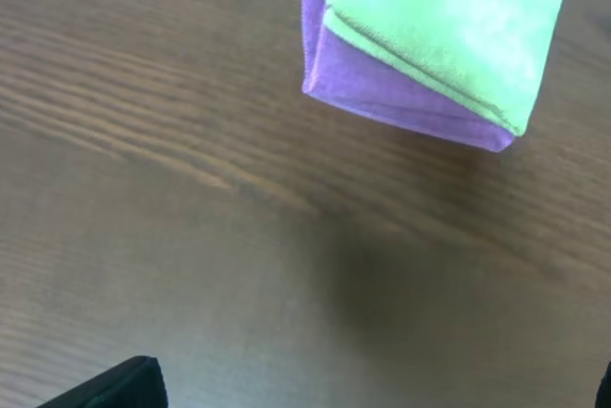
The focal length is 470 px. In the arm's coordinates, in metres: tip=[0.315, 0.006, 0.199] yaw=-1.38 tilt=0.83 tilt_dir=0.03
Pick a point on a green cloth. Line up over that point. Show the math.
Green cloth: pixel (449, 13)
Where the gripper would land: (314, 388)
Gap right in the picture ≈ 0.069 m
Gap up in the picture ≈ 0.227 m
Picture right, in the arm's axes = (cos(yaw), sin(yaw)) = (cos(-1.38), sin(-1.38)) = (0.190, -0.982)
Picture up, in the arm's axes = (-sin(yaw), cos(yaw)) = (0.982, 0.190)
Move = gap right * picture right + gap up * picture up = 0.069 * (0.190, -0.982) + 0.227 * (0.982, 0.190) = (0.236, -0.025) m
Target = tip + move = (0.315, 0.006) + (0.236, -0.025) = (0.551, -0.019) m
Distance to move = sqrt(0.236^2 + (-0.025)^2) = 0.237 m
Lined up before moving (within 0.02 m)? 0.237 >= 0.02, so no
